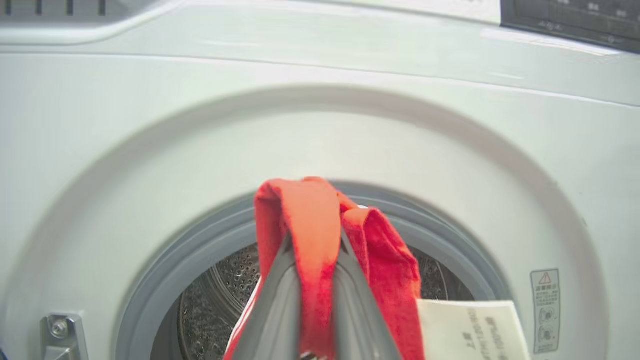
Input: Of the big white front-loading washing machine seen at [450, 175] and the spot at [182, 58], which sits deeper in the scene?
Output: big white front-loading washing machine seen at [450, 175]
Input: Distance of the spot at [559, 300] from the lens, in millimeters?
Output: 186
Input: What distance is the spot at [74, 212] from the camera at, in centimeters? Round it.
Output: 14
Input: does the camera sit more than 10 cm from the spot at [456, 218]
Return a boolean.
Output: True
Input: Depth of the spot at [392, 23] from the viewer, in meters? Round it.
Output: 0.14
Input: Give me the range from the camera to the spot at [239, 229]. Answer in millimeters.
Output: 158
